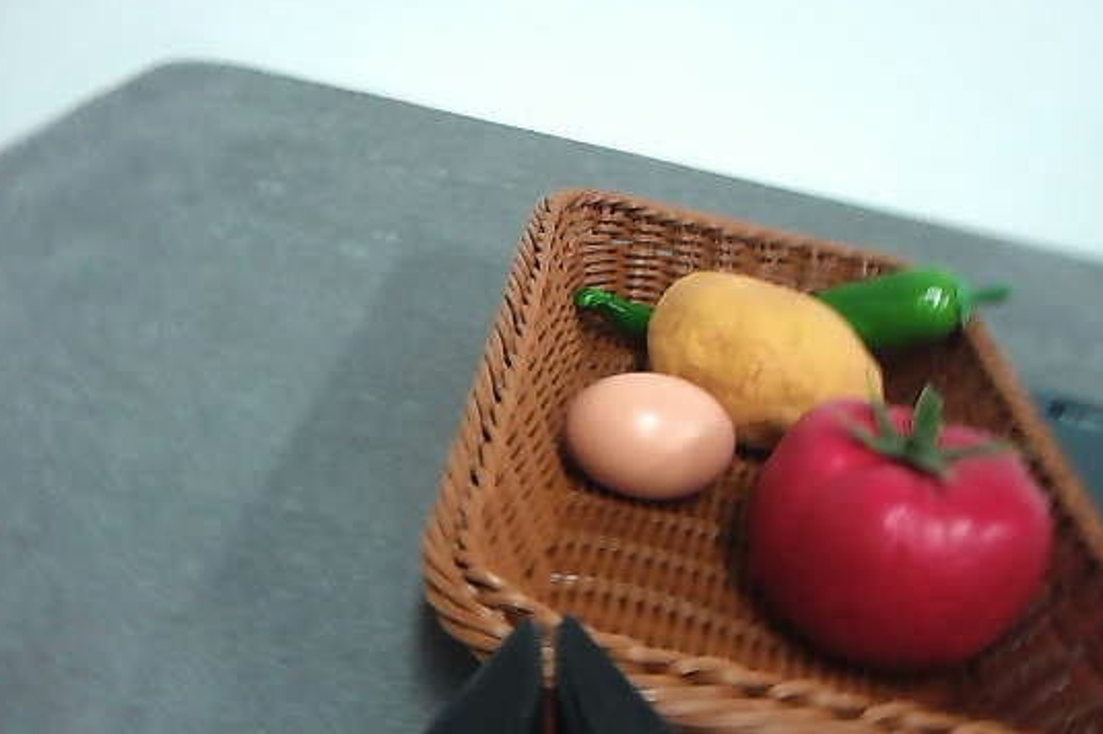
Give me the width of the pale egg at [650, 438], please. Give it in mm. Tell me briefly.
The pale egg at [650, 438] is approximately 60 mm in width.
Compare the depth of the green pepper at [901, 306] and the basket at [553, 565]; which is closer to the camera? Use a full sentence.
Between the green pepper at [901, 306] and the basket at [553, 565], the one that comes first in depth is the basket.
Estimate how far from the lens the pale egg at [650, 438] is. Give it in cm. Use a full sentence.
Seen from the camera, the pale egg at [650, 438] lies at a depth of 30.7 cm.
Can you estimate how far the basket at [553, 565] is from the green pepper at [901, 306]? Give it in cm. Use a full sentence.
The distance from the green pepper at [901, 306] to the basket at [553, 565] is 19.3 cm.
